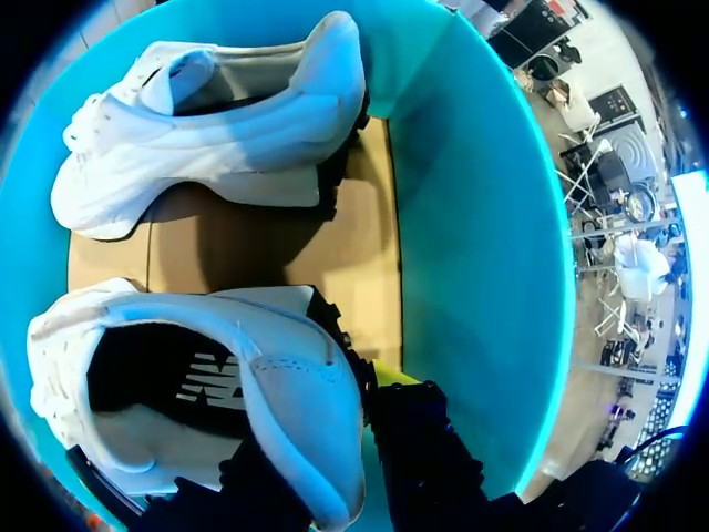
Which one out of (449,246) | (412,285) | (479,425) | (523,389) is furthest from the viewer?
(412,285)

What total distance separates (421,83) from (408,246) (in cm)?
13.0

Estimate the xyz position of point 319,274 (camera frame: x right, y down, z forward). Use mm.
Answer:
(-24, 2, 171)

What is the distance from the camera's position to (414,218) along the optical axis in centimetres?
16.1

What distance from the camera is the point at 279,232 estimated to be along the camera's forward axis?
166mm

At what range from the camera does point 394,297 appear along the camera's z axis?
0.183 meters

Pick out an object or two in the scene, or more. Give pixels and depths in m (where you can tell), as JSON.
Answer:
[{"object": "held shoe", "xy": [267, 388]}, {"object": "box", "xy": [476, 255], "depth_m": 0.103}]

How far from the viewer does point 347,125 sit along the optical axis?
0.108 meters

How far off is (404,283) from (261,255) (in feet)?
0.360

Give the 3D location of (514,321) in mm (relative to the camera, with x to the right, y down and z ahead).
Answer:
(67, 21, 79)

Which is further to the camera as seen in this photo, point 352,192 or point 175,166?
point 352,192

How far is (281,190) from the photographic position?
0.143 m

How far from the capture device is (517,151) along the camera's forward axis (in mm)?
70

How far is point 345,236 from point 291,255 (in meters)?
0.043

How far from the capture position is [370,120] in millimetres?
191

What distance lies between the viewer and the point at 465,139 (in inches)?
3.93

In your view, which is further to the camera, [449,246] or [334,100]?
[449,246]

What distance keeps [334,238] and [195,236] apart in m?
0.110
